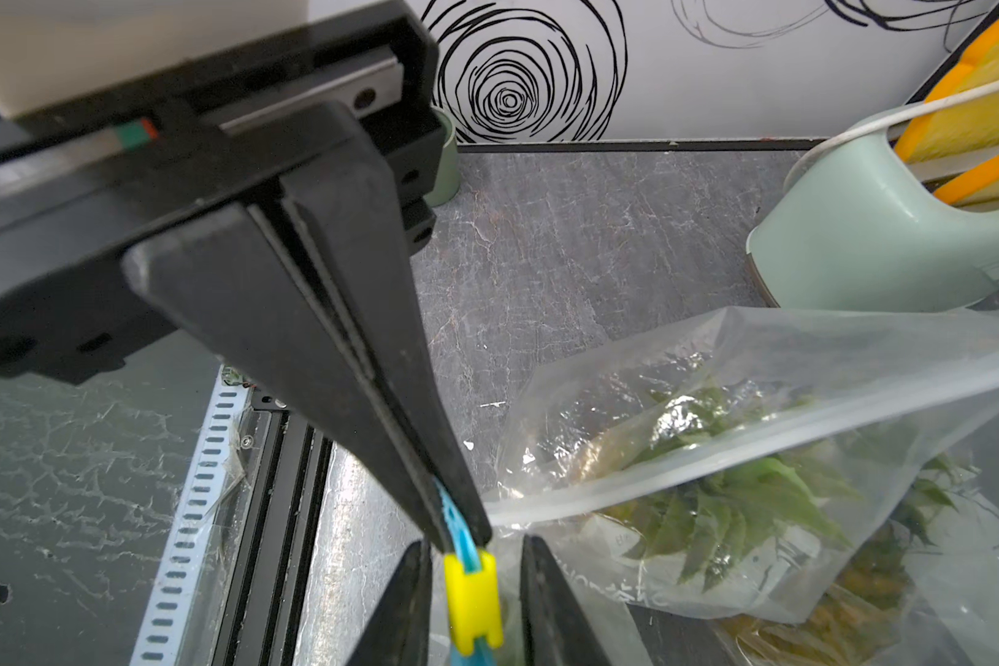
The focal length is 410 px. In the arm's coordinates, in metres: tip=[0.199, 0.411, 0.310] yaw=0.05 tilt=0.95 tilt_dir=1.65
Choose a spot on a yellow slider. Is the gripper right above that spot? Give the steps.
Yellow slider: pixel (473, 601)
Spot straight below the gripper: (477, 556)
Gap right in the picture ≈ 0.000 m
Gap up in the picture ≈ -0.007 m
Picture right, in the arm's axes = (cos(yaw), sin(yaw)) = (cos(0.05), sin(0.05)) = (0.999, 0.050)
Picture up, in the arm's axes = (-sin(yaw), cos(yaw)) = (-0.050, 0.999)
Move = gap right × picture right + gap up × picture up = 0.000 × (0.999, 0.050) + (-0.007) × (-0.050, 0.999) = (0.000, -0.007) m
New position = tip + move = (0.199, 0.411) + (0.000, -0.007) = (0.199, 0.404) m
Length of the move = √(0.000² + (-0.007)²) = 0.007 m
Lined up (within 0.02 m)? 0.007 < 0.02, so yes
